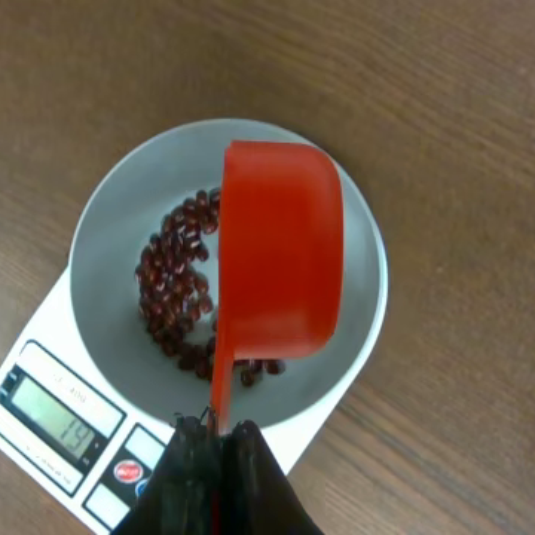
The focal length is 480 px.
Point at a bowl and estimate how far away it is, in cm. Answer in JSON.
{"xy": [173, 168], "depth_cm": 20.8}
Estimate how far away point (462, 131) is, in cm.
25.9
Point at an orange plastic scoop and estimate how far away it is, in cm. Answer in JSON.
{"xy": [281, 195], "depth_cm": 10.1}
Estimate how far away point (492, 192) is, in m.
0.253
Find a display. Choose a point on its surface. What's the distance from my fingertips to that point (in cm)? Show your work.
Where the fingertips would meet: pixel (225, 444), depth ~ 9.5 cm
Display: pixel (70, 431), depth ~ 25.1 cm
Ahead = object depth - fingertip depth = 25.1 - 9.5 = 15.6 cm
Right of the fingertips ~ -8.1 cm
Down from the fingertips ~ 5.1 cm
Total distance = sqrt(ahead**2 + right**2 + down**2) = sqrt(15.6**2 + (-8.1)**2 + 5.1**2) = 18.3 cm
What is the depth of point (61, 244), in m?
0.286
